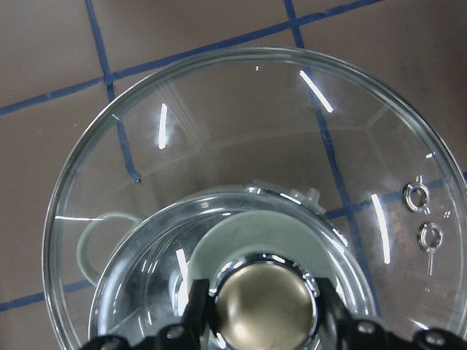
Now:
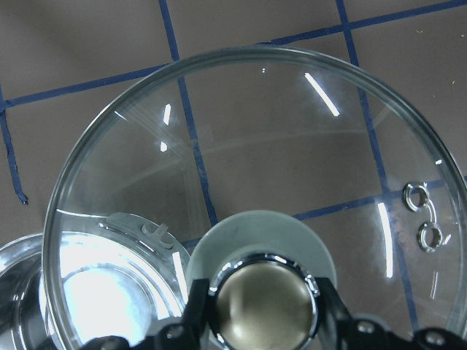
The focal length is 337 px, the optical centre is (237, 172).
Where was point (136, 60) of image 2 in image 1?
[248, 23]
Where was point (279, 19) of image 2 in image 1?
out of view
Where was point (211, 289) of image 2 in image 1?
moved
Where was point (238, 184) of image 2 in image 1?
[368, 150]
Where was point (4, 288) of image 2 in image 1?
hidden
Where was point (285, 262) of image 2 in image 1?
moved
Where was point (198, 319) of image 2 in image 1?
on the gripper
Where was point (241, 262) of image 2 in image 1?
moved
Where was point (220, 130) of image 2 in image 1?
[344, 91]
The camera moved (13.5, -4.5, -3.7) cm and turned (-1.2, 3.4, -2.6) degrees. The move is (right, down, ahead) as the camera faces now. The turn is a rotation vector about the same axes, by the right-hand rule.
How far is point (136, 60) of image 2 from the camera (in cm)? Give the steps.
Same point in image 1: (248, 23)
Lens distortion: small
Without the rotation = (248, 23) rotated by (1.2, -3.4, 2.6) degrees = (235, 15)
Shift in x = 235 - 136 = 99 px
Pixels from centre = 235 - 237 = -2 px
Depth = (focal length · move right - pixels from centre · move ahead) / shift = (337 · 13.5 - (-2) · (-3.7)) / 99 = (4549.5 - 7.4) / 99 = 4542.1 / 99 = 45.9 cm
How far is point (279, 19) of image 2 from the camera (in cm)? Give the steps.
Same point in image 1: out of view, so can't triangulate
Depth ≈ 46.4 cm
